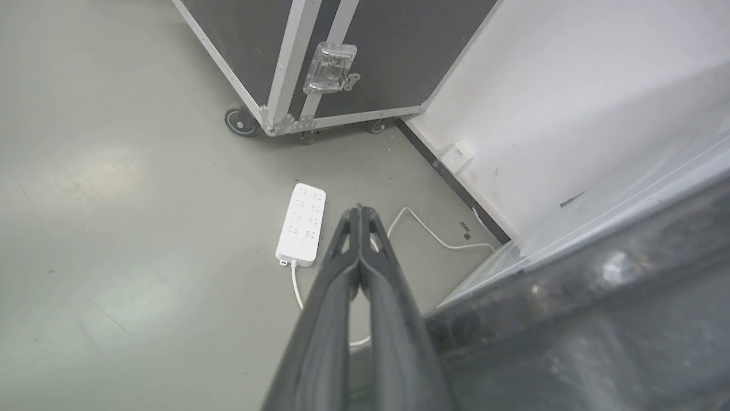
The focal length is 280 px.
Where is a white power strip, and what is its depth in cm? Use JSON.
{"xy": [297, 246], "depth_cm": 70.5}
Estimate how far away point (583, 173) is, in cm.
94.2
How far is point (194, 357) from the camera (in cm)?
50.6
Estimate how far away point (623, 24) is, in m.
0.772
